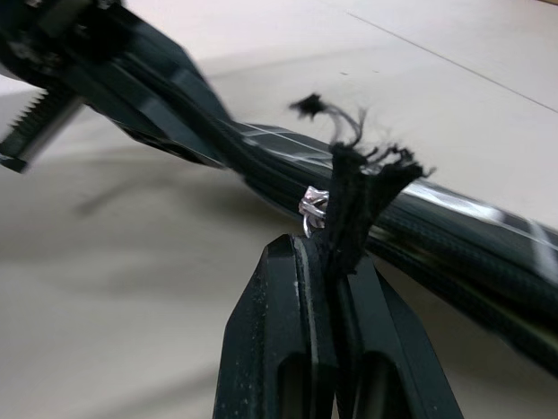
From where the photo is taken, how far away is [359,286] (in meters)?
0.067

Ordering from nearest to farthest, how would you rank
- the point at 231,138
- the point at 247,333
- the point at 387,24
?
the point at 247,333
the point at 231,138
the point at 387,24

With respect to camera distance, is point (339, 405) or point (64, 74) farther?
point (64, 74)

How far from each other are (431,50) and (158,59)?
0.897ft

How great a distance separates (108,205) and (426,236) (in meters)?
0.154

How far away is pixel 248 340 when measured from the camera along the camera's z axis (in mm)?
60

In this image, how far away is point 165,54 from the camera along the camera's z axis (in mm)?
127

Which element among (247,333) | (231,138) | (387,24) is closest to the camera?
(247,333)

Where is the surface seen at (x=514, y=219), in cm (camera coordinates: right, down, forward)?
(7.1, 0.3, 10.6)

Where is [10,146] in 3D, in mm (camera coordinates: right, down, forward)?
(-106, -25, 136)

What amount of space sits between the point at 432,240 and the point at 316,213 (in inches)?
1.24

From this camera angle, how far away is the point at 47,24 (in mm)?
114

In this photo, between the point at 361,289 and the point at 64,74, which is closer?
the point at 361,289

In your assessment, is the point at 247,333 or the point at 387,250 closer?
the point at 247,333

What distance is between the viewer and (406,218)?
96 mm

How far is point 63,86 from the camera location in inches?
5.29

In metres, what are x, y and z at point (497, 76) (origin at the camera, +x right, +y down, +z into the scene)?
(0.174, -0.106, 0.280)

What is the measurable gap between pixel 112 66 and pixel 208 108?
0.122ft

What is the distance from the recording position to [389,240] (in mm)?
94

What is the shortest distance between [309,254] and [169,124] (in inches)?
2.92

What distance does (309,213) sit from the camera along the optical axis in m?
0.099

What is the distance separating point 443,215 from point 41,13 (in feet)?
0.460

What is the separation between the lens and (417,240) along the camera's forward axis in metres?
0.094
